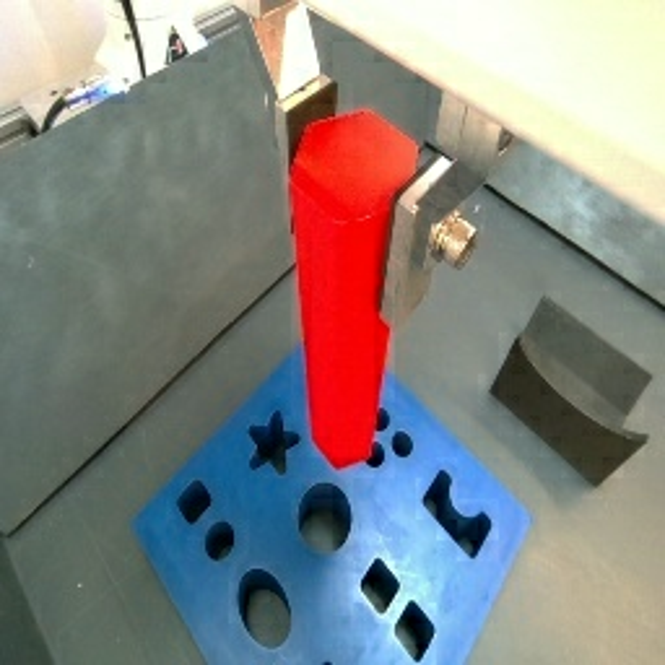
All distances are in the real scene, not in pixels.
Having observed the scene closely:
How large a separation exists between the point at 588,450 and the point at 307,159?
0.378 meters

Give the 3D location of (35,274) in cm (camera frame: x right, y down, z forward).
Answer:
(-25.0, -4.0, 34.7)

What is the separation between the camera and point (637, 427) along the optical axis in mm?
426

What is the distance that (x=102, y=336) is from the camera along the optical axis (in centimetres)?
38.7

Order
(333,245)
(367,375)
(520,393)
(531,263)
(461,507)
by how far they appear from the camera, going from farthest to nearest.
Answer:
(531,263) > (520,393) > (461,507) > (367,375) > (333,245)

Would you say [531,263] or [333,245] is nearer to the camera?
[333,245]

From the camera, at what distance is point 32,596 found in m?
0.336

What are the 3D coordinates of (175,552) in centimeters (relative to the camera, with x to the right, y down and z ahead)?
(-11.4, 12.4, 30.9)

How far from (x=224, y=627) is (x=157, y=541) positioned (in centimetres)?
7.3

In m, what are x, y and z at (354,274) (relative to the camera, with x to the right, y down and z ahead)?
(0.010, -0.016, 0.138)

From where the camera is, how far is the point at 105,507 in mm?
371

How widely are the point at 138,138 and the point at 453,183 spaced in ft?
1.210

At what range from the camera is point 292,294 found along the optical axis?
497 mm

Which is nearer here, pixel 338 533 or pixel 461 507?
pixel 461 507

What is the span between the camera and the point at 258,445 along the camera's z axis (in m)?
0.382

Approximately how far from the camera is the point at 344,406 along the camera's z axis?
0.199 meters

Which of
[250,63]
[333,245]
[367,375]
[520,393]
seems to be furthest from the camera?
[250,63]

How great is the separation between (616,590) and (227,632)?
331 mm

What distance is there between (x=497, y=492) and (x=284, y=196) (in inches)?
13.32

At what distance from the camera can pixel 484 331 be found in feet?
1.580

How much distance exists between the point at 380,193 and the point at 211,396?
1.120 feet

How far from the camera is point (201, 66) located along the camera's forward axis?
42.3cm

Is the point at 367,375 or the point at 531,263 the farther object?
the point at 531,263
